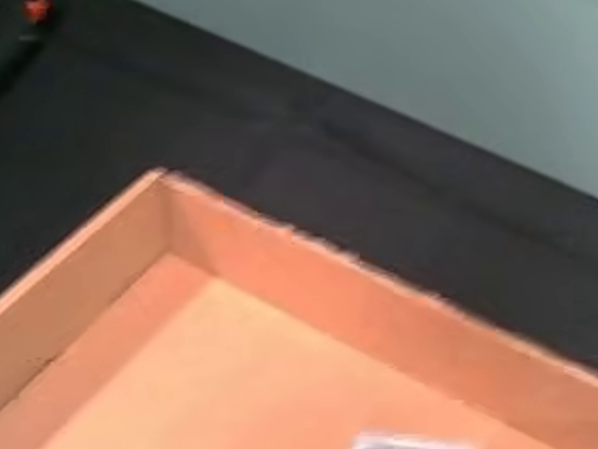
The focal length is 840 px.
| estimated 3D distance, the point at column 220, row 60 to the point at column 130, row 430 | 22 cm |
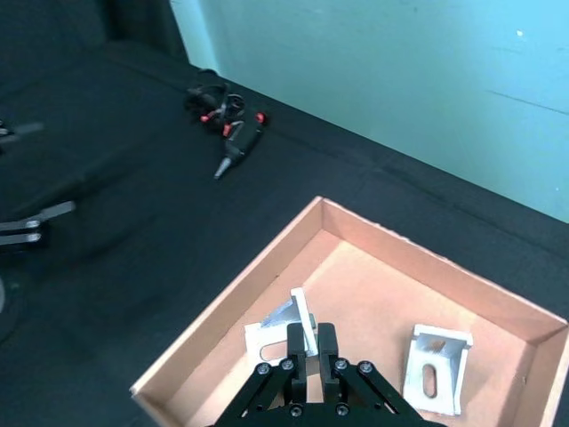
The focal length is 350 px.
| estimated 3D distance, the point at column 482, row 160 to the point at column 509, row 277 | 41 cm |
